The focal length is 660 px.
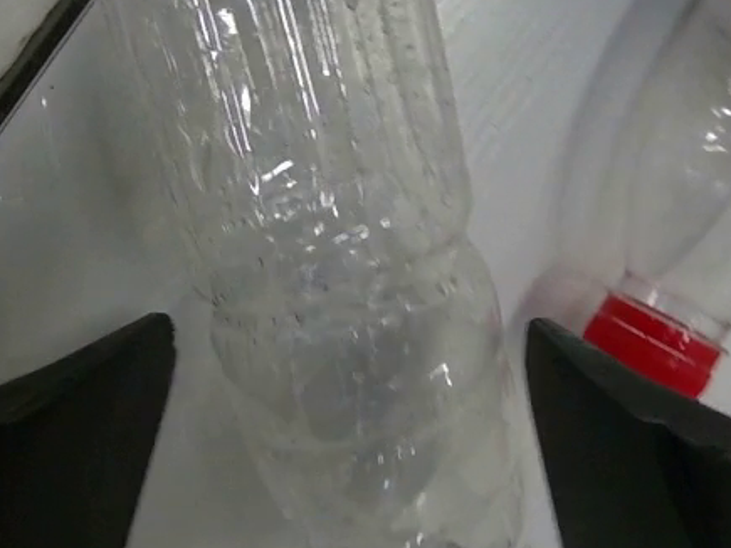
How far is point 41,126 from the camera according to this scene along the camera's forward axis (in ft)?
0.506

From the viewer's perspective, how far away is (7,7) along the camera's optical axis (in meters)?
0.145

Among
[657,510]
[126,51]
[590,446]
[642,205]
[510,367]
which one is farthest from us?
[510,367]

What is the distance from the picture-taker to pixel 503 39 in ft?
0.564

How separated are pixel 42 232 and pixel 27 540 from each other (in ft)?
0.295

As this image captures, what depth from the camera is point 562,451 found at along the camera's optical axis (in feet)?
0.401

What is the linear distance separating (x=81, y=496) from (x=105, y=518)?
0.012 metres

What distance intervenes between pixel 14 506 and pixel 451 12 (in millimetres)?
144

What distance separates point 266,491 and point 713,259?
137 millimetres

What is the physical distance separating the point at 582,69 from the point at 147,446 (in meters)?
0.145

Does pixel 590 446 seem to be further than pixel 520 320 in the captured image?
No

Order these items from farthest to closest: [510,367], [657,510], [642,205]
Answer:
[510,367]
[642,205]
[657,510]

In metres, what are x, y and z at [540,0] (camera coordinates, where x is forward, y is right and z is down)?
(0.171, 0.046, -0.073)

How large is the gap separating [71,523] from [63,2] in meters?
0.112

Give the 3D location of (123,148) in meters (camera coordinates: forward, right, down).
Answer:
(0.159, -0.059, -0.031)

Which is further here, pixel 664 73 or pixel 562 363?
pixel 664 73

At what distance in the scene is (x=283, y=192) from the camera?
0.162 m

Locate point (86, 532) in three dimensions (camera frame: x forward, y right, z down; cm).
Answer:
(10.9, -4.6, 4.2)

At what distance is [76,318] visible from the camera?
16.8cm

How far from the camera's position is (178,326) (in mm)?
174

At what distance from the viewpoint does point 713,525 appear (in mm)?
68

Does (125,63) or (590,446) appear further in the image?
(125,63)

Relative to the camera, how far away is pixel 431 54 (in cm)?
16.9
